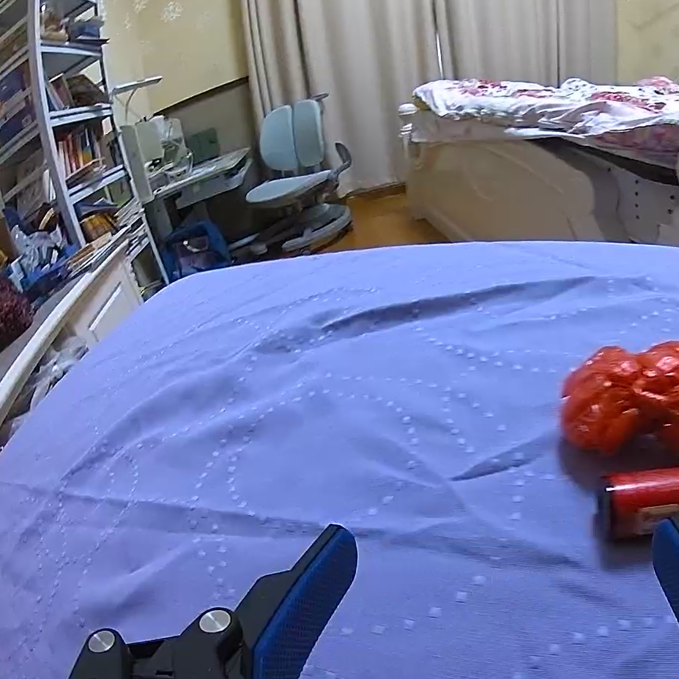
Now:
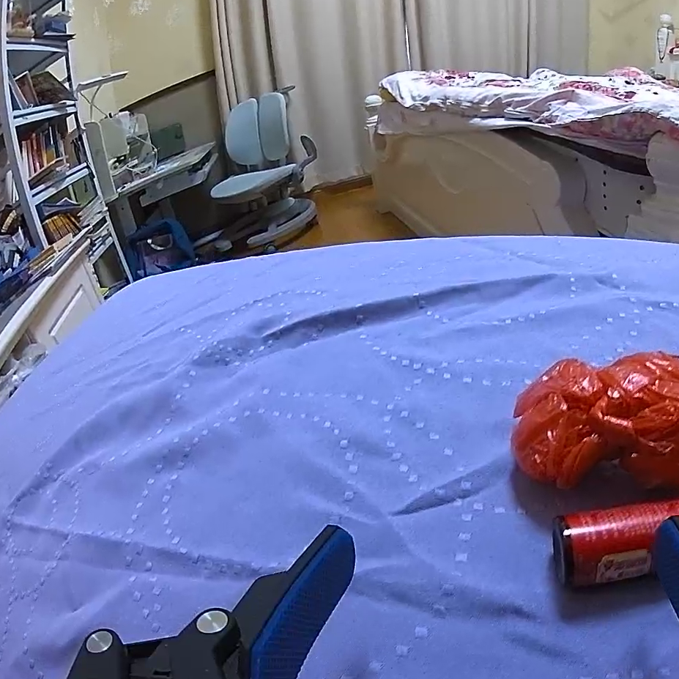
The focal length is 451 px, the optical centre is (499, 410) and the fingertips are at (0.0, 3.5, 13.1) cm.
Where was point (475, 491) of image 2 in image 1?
[527, 460]
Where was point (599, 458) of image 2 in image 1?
[636, 430]
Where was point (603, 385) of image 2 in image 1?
[641, 367]
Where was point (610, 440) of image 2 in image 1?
[647, 413]
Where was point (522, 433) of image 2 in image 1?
[569, 408]
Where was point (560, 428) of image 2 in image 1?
[604, 402]
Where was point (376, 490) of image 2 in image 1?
[436, 459]
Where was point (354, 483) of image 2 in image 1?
[417, 453]
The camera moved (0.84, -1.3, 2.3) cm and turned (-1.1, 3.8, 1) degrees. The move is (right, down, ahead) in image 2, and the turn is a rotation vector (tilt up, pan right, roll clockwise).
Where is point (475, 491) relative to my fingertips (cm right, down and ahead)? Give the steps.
Same point in image 1: (527, 460)
Lens distortion: small
Without the rotation = (527, 460) rotated by (1.1, -3.8, -1) degrees = (498, 451)
Disparity in y = 451 − 491 = -40 px
Pixels from centre = 451 − 410 = 41 px
Depth = (focal length × move down − pixels from centre × move ahead) ÷ disparity = (451 × (-1.3) − 41 × 2.3) ÷ (-40) = (-586.3 − 94.3) ÷ (-40) = -680.6 ÷ (-40) = 17.0 cm
Right of the camera = (x − centre x) × depth ÷ focal length = (475 − 499) × 17.0 ÷ 451 = -0.9 cm
Down from the camera = (y − centre y) × depth ÷ focal length = (491 − 410) × 17.0 ÷ 451 = 3.1 cm
Offset = (right, down, depth) − fingertips = (-0.9, 3.1, 17.0) − (0.0, 3.5, 13.1) = (-0.9, -0.4, 3.9) cm
Is that point where the fingertips would close? no
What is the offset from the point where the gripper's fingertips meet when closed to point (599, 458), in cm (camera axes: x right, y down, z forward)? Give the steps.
Same point in image 1: (636, 430)
Lens distortion: small
Without the rotation = (636, 430) rotated by (1.1, -3.8, -1) degrees = (604, 419)
Disparity in y = 419 − 458 = -39 px
Pixels from centre = 419 − 410 = 9 px
Depth = (focal length × move down − pixels from centre × move ahead) ÷ disparity = (451 × (-1.3) − 9 × 2.3) ÷ (-39) = (-586.3 − 20.7) ÷ (-39) = -607 ÷ (-39) = 15.6 cm
Right of the camera = (x − centre x) × depth ÷ focal length = (599 − 499) × 15.6 ÷ 451 = 3.5 cm
Down from the camera = (y − centre y) × depth ÷ focal length = (458 − 410) × 15.6 ÷ 451 = 1.7 cm
Offset = (right, down, depth) − fingertips = (3.5, 1.7, 15.6) − (0.0, 3.5, 13.1) = (3.5, -1.8, 2.5) cm
Is that point where the fingertips would close? no
